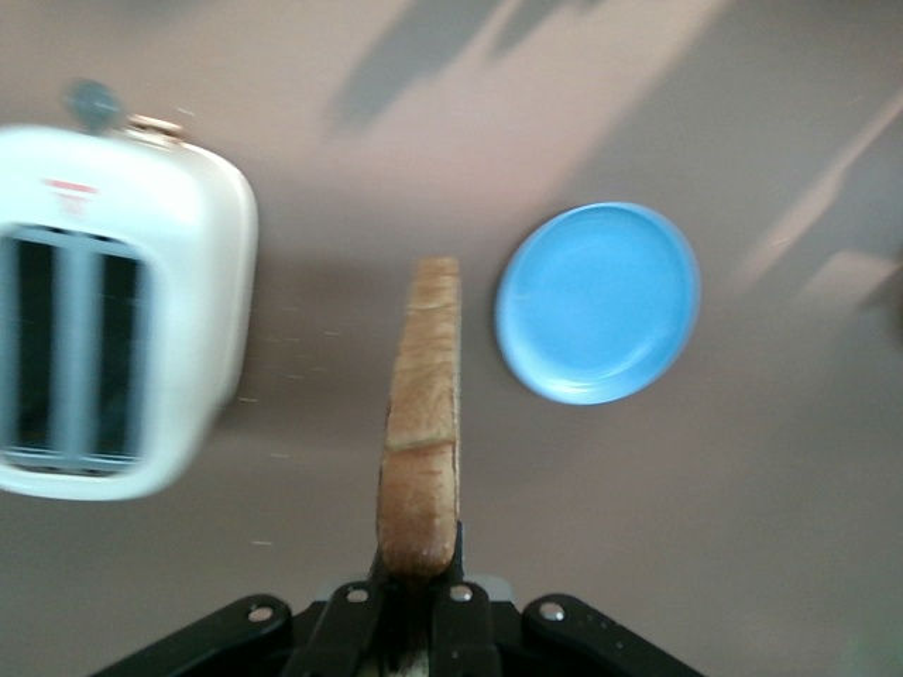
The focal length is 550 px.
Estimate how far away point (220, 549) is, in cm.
55.1
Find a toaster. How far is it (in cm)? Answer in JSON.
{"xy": [113, 310], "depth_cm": 32.2}
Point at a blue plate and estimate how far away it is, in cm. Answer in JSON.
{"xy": [601, 301], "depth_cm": 54.3}
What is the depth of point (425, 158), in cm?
47.4
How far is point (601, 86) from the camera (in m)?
0.484
